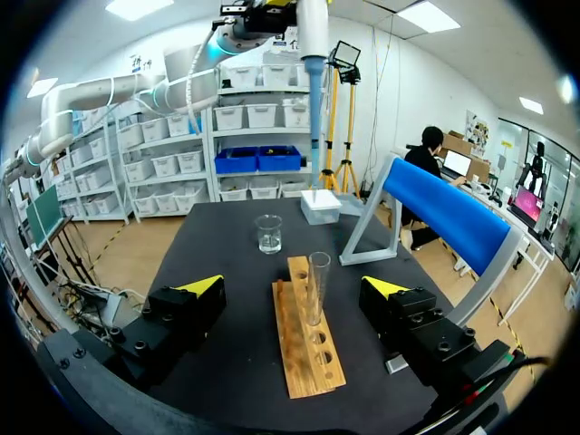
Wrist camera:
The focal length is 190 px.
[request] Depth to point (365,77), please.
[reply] 193.6 cm
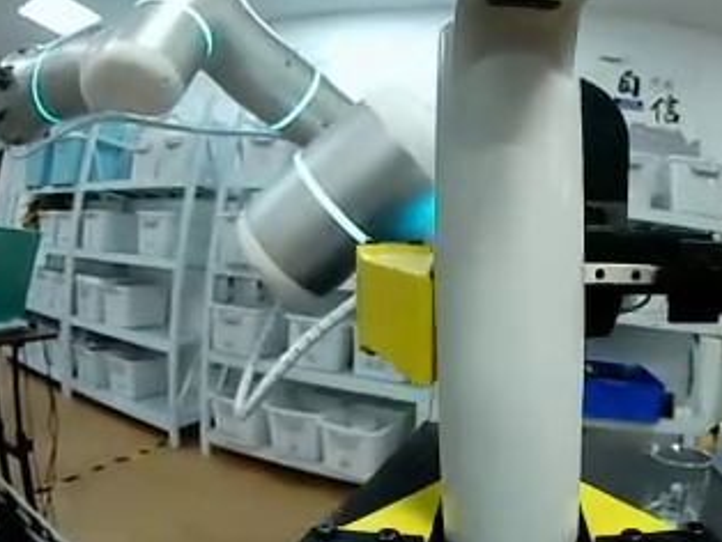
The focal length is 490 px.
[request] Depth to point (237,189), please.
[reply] 238.5 cm
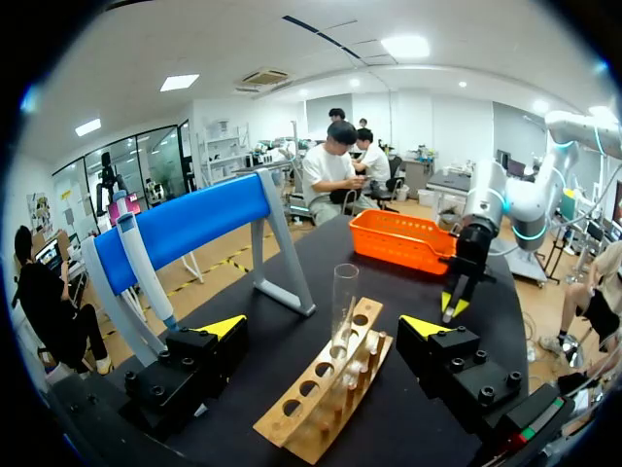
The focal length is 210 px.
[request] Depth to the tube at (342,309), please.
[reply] 17.8 cm
